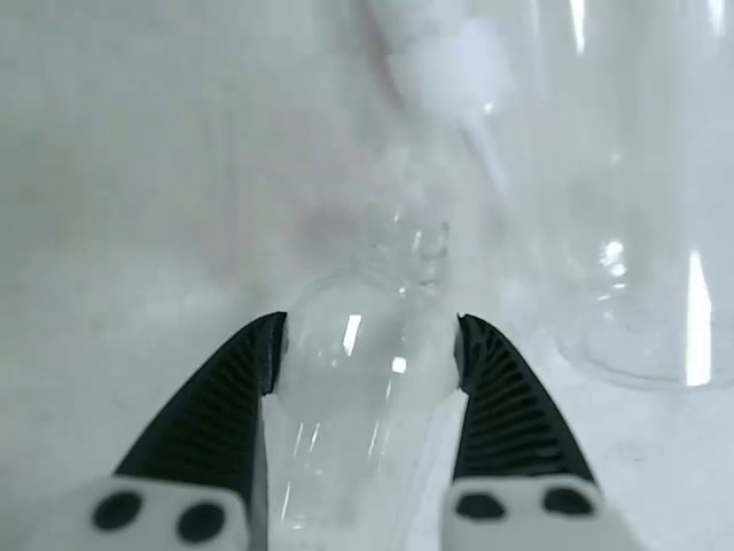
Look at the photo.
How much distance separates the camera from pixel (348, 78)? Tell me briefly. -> The estimated depth of pixel (348, 78) from the camera is 11.6 centimetres.
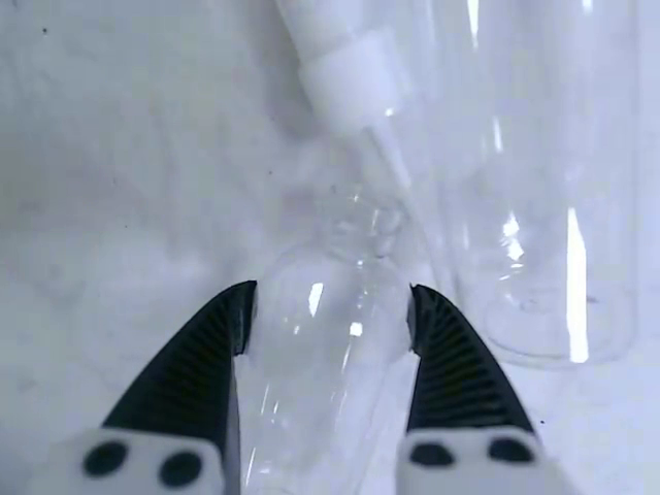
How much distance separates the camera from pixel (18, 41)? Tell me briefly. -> The estimated depth of pixel (18, 41) from the camera is 11.2 centimetres.
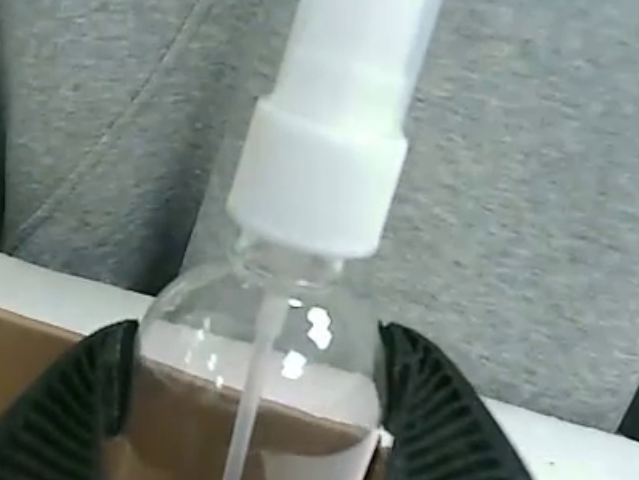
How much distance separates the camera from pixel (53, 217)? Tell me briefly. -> The estimated depth of pixel (53, 217) from the camera is 32.1 centimetres.
